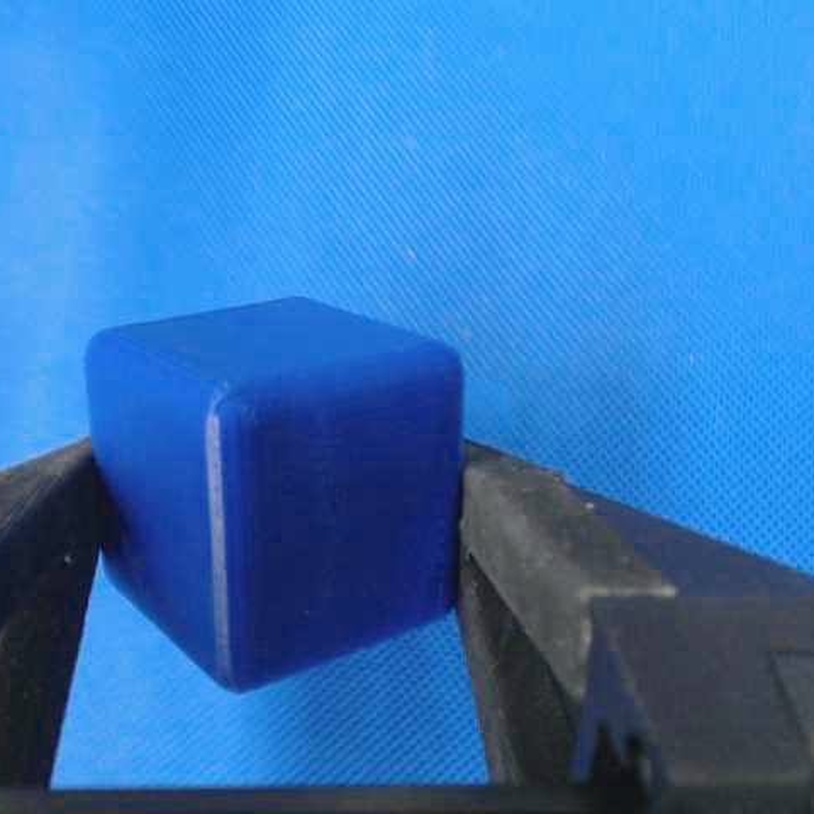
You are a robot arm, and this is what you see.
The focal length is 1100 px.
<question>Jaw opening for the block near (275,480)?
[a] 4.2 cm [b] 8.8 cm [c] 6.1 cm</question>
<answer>a</answer>
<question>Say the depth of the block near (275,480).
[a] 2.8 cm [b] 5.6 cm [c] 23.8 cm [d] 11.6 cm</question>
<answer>d</answer>
